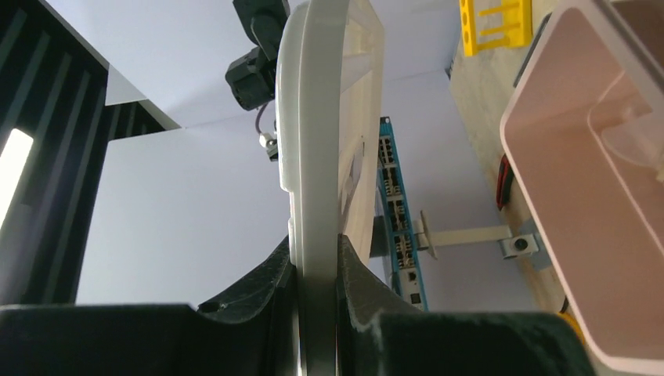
For my depth test, please say which of the lid seen at (321, 150) and point (40, 173) is the farther object.
=> point (40, 173)
How far away does point (167, 176) sit from the point where this was shot?
=> 110.2 centimetres
Checking: how far is point (41, 282) from my camera right now?
=> 201.9 centimetres
Taking 60 centimetres as the threshold, is point (174, 265) beyond it from the camera? True or false?
=> true
How far does point (390, 108) sit from the lid seen at (321, 150)?
=> 102.9 centimetres
Depth estimate for point (241, 215), please.
=> 100.5 centimetres
Estimate depth: point (390, 108).
=> 108.2 centimetres
What's the distance between point (174, 265) and point (178, 165)?
=> 33.6 centimetres
